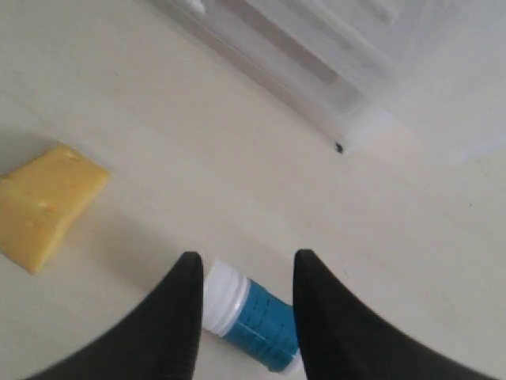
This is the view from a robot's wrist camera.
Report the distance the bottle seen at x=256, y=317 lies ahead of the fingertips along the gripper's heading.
7.6 centimetres in the pointing direction.
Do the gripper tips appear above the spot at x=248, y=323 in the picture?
Yes.
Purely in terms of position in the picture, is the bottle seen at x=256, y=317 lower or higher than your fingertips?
In the picture, the bottle seen at x=256, y=317 appears lower than the fingertips.
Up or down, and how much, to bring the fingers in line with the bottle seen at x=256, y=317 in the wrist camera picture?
Moving 8.0 centimetres down aligns it.
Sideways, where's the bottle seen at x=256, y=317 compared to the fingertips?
Close to 0.4 centimetres to the right.
